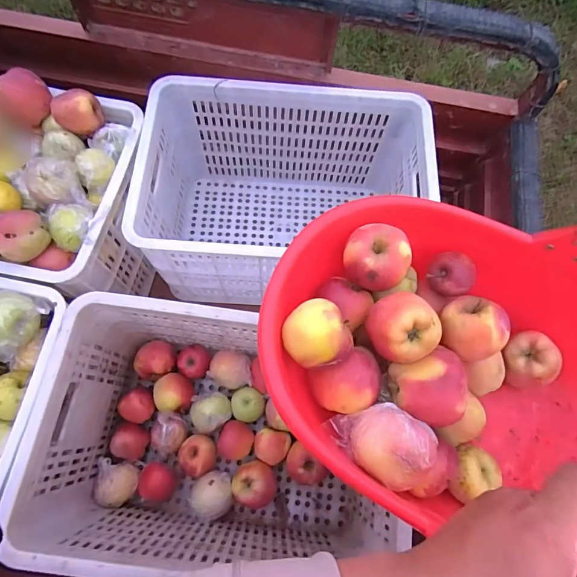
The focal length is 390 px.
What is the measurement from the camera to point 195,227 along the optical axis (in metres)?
0.929

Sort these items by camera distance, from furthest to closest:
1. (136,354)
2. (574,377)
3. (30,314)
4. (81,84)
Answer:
(81,84) → (136,354) → (30,314) → (574,377)

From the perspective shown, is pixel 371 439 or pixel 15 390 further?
pixel 15 390

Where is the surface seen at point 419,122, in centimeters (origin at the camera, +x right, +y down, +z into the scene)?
(24.5, -30.9, 72.1)

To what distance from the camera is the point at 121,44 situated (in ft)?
2.412

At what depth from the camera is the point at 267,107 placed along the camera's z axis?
0.754 m

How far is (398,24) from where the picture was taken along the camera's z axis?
0.606 metres

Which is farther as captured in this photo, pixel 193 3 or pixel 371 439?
pixel 193 3

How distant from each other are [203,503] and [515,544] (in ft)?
1.977

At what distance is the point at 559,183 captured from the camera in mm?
1568

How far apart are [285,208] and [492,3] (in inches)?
70.68

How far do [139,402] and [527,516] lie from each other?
0.677 metres

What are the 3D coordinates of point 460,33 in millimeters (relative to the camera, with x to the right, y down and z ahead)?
(269, -400, 606)

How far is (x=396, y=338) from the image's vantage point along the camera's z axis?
1.269 ft

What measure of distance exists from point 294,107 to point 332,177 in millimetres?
235

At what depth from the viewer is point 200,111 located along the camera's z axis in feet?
2.544

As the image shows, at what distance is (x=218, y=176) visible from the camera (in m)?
0.979

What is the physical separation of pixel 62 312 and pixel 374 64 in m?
1.721

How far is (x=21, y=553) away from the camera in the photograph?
1.559ft

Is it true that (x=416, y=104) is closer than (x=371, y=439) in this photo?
No

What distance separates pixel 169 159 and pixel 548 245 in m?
0.672

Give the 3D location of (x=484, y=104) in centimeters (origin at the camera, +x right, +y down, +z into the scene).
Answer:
(36.5, -34.2, 71.9)

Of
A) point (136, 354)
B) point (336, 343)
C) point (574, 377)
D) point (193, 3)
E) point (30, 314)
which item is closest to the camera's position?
point (336, 343)
